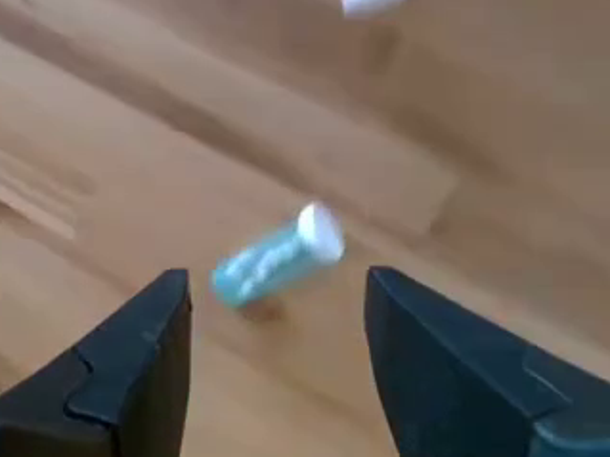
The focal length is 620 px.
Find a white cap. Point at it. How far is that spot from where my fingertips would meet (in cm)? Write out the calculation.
Where the fingertips would meet: at (288, 290), depth: about 10.9 cm
White cap: at (320, 232), depth: about 28.9 cm
Ahead = object depth - fingertip depth = 28.9 - 10.9 = 18.0 cm
Right of the fingertips: about 3.2 cm
Down from the fingertips: about 0.4 cm
Total distance = sqrt(ahead^2 + right^2 + down^2) = sqrt(18.0^2 + 3.2^2 + 0.4^2) = 18.3 cm
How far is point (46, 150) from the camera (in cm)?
34.2
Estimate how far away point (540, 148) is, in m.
0.259
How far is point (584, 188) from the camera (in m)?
0.257
